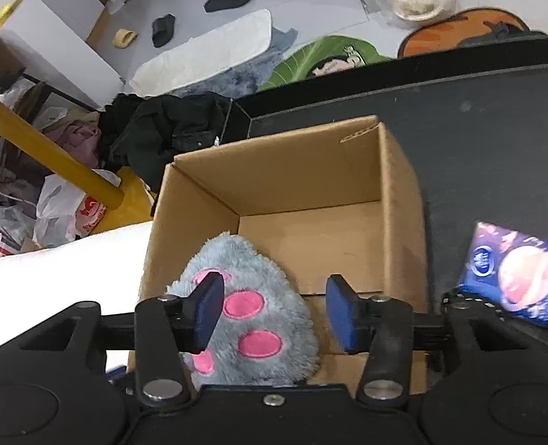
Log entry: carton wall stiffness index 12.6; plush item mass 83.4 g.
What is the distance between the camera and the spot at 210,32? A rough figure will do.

Around 1377 mm

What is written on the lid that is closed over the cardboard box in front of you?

The box isn't closed; its top is open.

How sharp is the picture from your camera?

It is somewhat soft and low in detail, though the main objects are still easy to make out.

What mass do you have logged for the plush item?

83.4 g

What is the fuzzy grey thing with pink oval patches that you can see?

It looks like a plush toy or fluffy cushion shaped like a paw.

